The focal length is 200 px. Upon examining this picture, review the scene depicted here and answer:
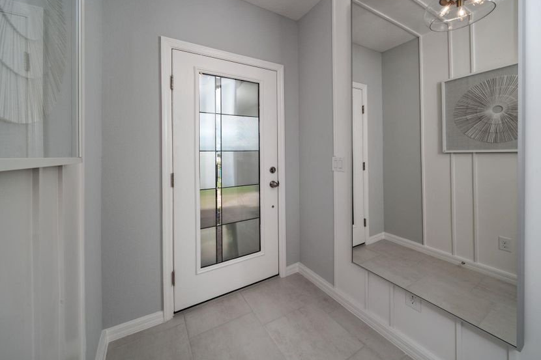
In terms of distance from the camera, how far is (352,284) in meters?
1.68

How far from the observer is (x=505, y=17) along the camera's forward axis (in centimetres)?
89

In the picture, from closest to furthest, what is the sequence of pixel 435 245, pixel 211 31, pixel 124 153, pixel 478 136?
pixel 478 136
pixel 435 245
pixel 124 153
pixel 211 31

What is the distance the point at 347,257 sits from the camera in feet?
5.63

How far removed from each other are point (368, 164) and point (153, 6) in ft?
6.60

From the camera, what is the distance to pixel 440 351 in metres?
1.17

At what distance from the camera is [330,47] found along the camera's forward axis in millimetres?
1784

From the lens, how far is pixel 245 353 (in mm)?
1323

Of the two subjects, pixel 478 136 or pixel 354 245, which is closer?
pixel 478 136

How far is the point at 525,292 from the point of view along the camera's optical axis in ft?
2.96

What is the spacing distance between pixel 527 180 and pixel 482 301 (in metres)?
0.62

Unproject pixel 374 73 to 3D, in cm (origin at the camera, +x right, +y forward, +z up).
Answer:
(77, 146, 79)

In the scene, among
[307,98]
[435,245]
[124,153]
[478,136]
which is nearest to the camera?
[478,136]

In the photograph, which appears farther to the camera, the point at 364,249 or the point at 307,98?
the point at 307,98

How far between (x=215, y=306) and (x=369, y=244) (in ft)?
4.48

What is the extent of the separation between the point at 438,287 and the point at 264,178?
4.85 ft

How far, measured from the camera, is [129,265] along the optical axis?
1.45 m

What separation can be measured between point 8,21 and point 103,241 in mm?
1391

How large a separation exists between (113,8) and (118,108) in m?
0.68

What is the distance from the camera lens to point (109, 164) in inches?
54.1

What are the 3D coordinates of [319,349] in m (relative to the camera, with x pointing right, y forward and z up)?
(0.32, 1.34, -1.11)

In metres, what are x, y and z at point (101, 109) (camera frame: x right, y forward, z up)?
(-1.12, 1.33, 0.47)

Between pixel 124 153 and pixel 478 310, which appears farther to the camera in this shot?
pixel 124 153
